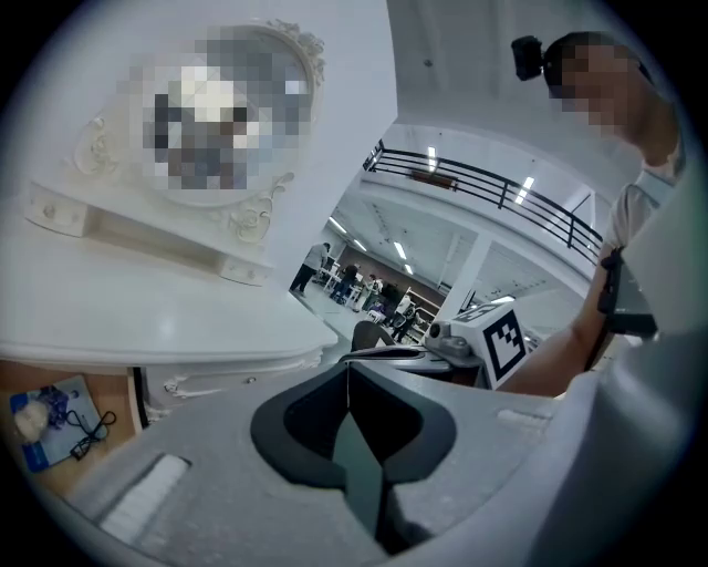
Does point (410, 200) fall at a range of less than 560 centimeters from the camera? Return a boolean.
true

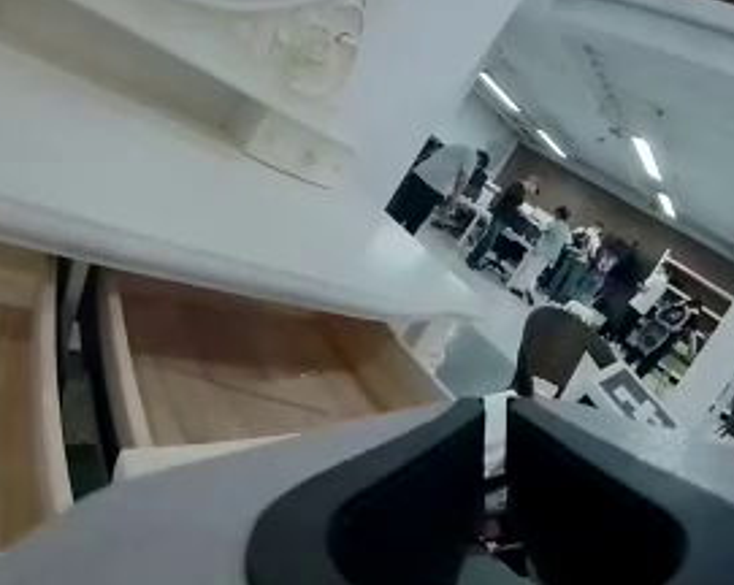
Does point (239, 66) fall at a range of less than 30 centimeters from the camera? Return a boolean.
false

